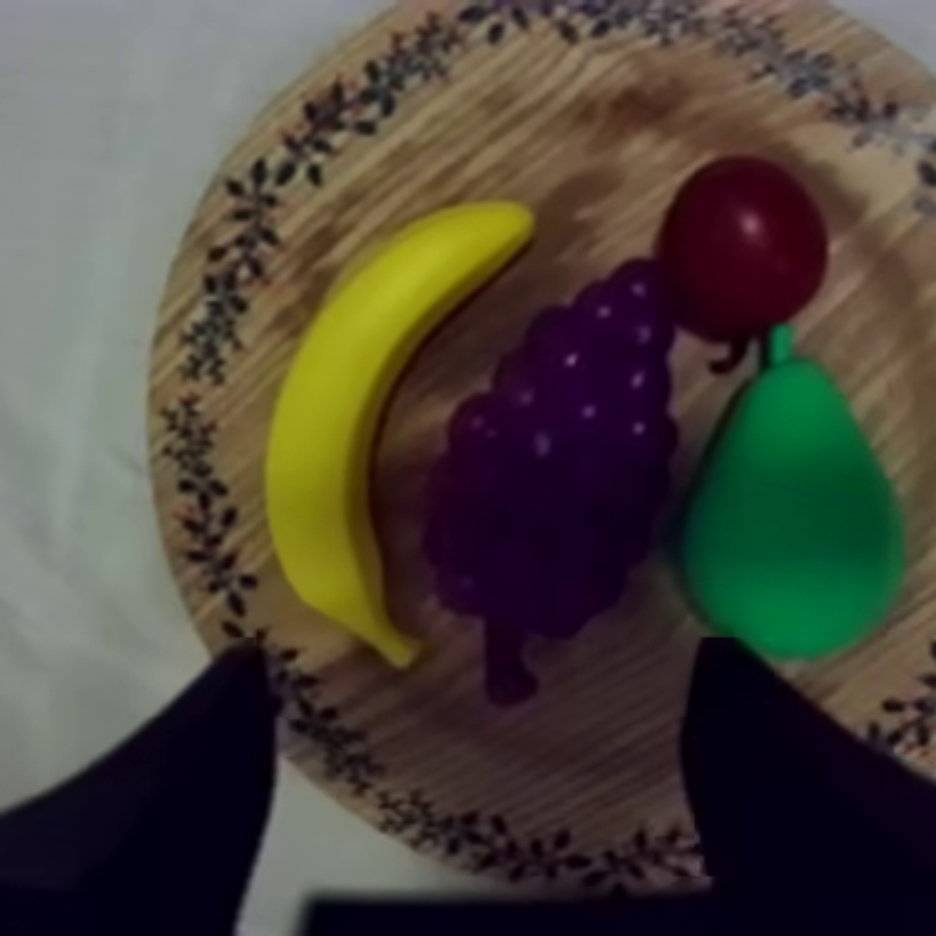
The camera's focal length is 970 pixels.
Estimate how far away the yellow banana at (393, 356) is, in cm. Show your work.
True size ~ 13.5 cm
Edges: (322, 614), (432, 216)
Size in the image = sqrt((432 - 322)**2 + (614 - 216)**2) = 413 px
Depth = focal length * true size / size in the image = 970 * 13.5 / 413 = 31.7 cm
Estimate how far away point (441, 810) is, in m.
0.34
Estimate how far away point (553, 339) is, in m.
0.28
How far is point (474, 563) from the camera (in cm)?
27.9
